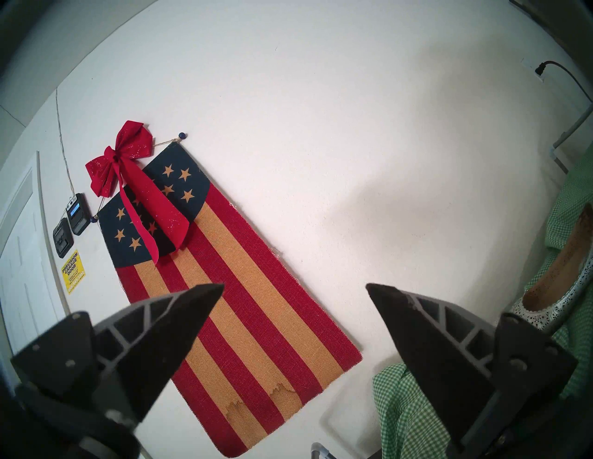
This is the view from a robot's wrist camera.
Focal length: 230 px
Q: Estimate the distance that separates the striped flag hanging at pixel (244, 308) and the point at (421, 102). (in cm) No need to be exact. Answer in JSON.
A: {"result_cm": 67}
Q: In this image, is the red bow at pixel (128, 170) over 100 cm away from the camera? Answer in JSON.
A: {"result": false}
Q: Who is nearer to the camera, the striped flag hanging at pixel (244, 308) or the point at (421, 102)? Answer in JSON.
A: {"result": "striped flag hanging at pixel (244, 308)"}
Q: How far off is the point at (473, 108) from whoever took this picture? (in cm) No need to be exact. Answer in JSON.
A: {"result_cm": 52}
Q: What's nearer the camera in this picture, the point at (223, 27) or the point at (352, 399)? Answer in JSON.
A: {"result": "point at (352, 399)"}
